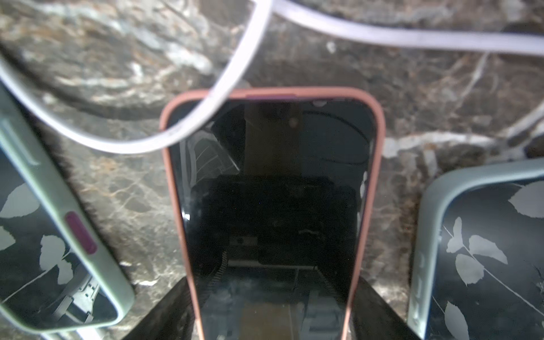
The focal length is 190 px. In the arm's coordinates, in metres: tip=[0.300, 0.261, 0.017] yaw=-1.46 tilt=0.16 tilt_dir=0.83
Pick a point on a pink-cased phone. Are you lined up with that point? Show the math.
Pink-cased phone: at (271, 176)
Spot straight below the gripper: (270, 282)
Error right in the picture: about 0.000 m
Error up in the picture: about 0.053 m
Picture right, in the arm's axes = (cos(yaw), sin(yaw)) = (cos(-1.46), sin(-1.46)) = (0.111, -0.994)
Picture up, in the arm's axes = (-sin(yaw), cos(yaw)) = (0.994, 0.111)
Move = error right * picture right + error up * picture up = 0.000 * (0.111, -0.994) + 0.053 * (0.994, 0.111) = (0.053, 0.006) m
Target = tip + move = (0.300, 0.261) + (0.053, 0.006) = (0.353, 0.267) m
Distance to move = sqrt(0.053^2 + 0.006^2) = 0.053 m
Lined up (within 0.02 m)? 0.053 >= 0.02, so no
